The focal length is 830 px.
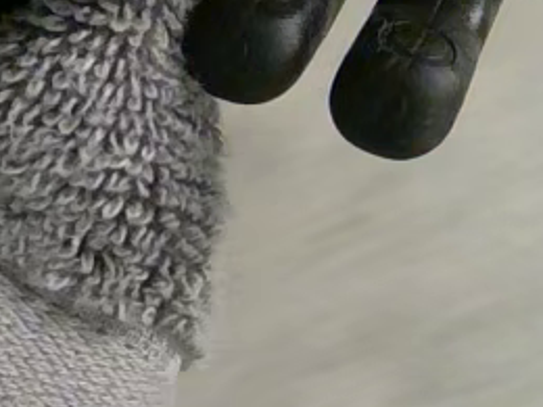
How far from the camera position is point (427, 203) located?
0.48m

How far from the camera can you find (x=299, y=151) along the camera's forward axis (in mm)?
467

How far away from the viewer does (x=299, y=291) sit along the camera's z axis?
18.73 inches

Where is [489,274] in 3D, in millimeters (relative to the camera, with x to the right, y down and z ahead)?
(122, 40, 497)

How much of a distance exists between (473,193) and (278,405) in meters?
0.16

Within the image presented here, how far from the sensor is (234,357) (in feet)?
1.56

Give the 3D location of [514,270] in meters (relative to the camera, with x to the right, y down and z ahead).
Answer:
(0.136, 0.037, 0.500)

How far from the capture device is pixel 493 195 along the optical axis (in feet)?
1.61

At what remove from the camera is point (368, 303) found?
19.08 inches

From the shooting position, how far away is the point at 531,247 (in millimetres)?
500

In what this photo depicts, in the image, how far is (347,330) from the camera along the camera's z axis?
1.588ft

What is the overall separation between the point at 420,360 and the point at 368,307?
44 mm

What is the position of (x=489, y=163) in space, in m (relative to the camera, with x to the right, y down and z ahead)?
(0.121, -0.023, 0.490)

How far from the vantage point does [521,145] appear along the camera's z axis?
49.2cm
